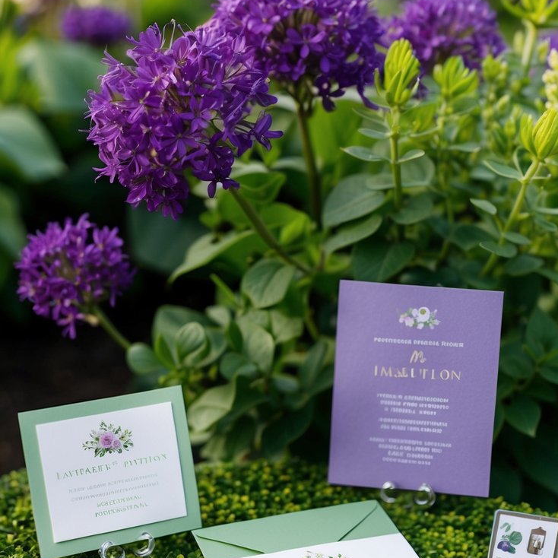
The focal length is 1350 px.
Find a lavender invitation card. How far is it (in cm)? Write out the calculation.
Position in the image: (415, 386)
Endpoints: (411, 488), (419, 286)
Span in pixels = √((419 - 411)² + (488 - 286)²) = 202 px
Actual span ≈ 15.0 cm
Depth = focal length · actual span / span in pixels = 1350 · 15.0 / 202 = 100.2 cm
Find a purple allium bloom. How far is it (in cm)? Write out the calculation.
Position in the image: (176, 115)
Endpoints: (110, 180), (248, 49)
Span in pixels = √((248 - 110)² + (180 - 49)²) = 190 px
Actual span ≈ 12.4 cm
Depth = focal length · actual span / span in pixels = 1350 · 12.4 / 190 = 88.1 cm
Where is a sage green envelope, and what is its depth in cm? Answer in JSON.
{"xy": [288, 537], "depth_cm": 96.1}
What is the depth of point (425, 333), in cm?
100.1
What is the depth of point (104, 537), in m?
0.94
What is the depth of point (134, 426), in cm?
96.0
